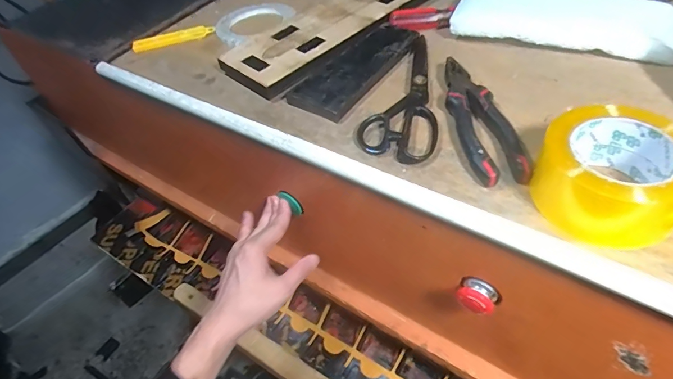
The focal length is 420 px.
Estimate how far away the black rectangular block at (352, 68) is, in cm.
53.6
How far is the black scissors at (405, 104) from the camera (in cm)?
49.3
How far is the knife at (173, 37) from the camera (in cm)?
65.7
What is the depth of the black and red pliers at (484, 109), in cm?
44.5
